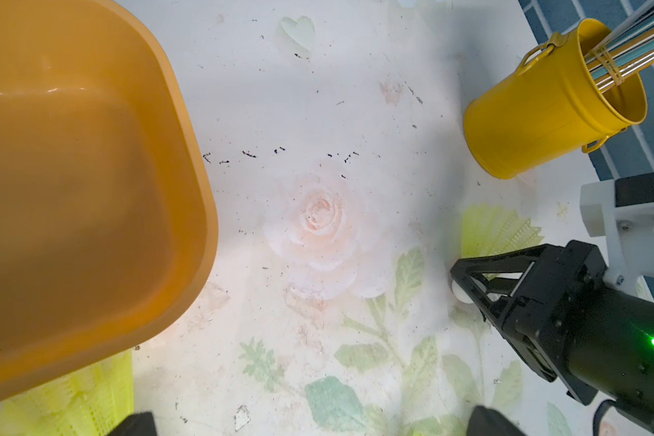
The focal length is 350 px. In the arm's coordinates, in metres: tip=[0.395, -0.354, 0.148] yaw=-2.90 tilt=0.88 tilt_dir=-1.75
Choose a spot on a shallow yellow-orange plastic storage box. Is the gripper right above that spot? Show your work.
Shallow yellow-orange plastic storage box: at (209, 220)
Where the gripper would land: (211, 374)
Gap right in the image ≈ -0.017 m
Gap up in the image ≈ 0.073 m
Image right, in the arm's axes = (cos(yaw), sin(yaw)) = (cos(-2.90), sin(-2.90)) = (-0.971, -0.239)
Image up, in the arm's axes = (-sin(yaw), cos(yaw)) = (0.239, -0.971)
Move = gap right · image right + gap up · image up = -0.017 · (-0.971, -0.239) + 0.073 · (0.239, -0.971) = (0.034, -0.067) m
Target = tip + move = (0.395, -0.354) + (0.034, -0.067) = (0.429, -0.421) m
Distance to move = √(0.034² + (-0.067)²) = 0.075 m
Lined up (within 0.02 m)? 0.075 ≥ 0.02, so no
